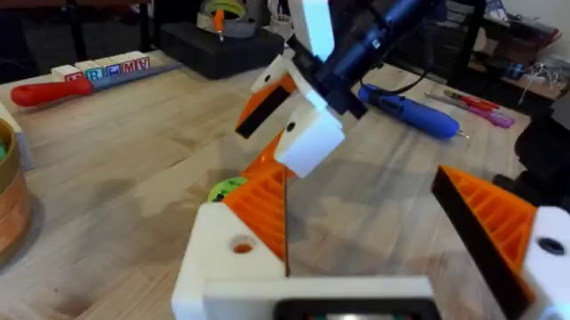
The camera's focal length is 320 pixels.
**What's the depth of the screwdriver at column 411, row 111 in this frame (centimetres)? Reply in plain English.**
Its depth is about 62.8 centimetres.

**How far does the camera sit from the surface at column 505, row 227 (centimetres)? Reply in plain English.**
The camera is 12.1 centimetres from the surface at column 505, row 227.

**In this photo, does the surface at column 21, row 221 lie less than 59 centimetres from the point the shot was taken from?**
Yes.

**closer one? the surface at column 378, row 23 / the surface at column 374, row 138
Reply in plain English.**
The nearer one is the surface at column 378, row 23.

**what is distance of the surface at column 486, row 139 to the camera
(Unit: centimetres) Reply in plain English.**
Roughly 66.6 centimetres from the viewpoint.

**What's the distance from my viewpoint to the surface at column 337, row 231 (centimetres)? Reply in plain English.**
38.3 centimetres from the camera.

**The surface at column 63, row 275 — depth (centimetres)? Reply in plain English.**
Maybe 28.1 centimetres.

